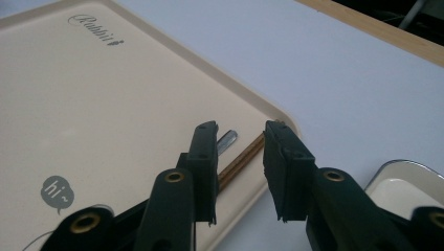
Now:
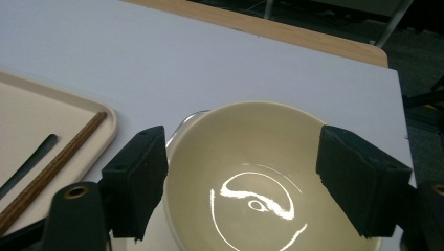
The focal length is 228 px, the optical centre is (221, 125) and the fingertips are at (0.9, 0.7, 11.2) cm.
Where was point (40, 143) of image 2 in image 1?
[221, 136]
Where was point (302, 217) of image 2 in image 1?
out of view
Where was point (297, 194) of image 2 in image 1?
out of view
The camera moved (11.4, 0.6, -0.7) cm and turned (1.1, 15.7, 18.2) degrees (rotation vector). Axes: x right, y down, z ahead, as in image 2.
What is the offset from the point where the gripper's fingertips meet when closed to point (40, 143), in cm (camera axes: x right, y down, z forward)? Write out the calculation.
In image 1: (221, 136)
Lens distortion: small
Corrected for the turn = (221, 136) rotated by (-1.1, -15.7, -18.2) degrees = (162, 150)
Parallax in x = 162 - 40 = 122 px
Pixels from centre = 162 - 221 = -59 px
Depth = (focal length × move right - pixels from centre × move ahead) / parallax = (228 × 11.4 - (-59) × (-0.7)) / 122 = (2599.2 - 41.3) / 122 = 2557.9 / 122 = 21.0 cm
Right of the camera ≈ -16.9 cm
Down from the camera ≈ 1.7 cm
Offset = (right, down, depth) - fingertips = (-16.9, 1.7, 21.0) - (0.9, 0.7, 11.2) = (-17.8, 1.0, 9.8) cm
Would closing now pinch that exact spot? no
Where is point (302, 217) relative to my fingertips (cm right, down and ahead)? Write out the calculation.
In image 1: out of view, so can't triangulate
Depth by eye ≈ 16.8 cm
Right of the camera = (x - centre x) × depth / focal length = (302 - 221) × 16.8 / 228 = 6.0 cm
Down from the camera = (y - centre y) × depth / focal length = (217 - 125) × 16.8 / 228 = 6.8 cm
Offset = (right, down, depth) - fingertips = (6.0, 6.8, 16.8) - (0.9, 0.7, 11.2) = (5.1, 6.1, 5.6) cm
Would closing now pinch that exact spot? no
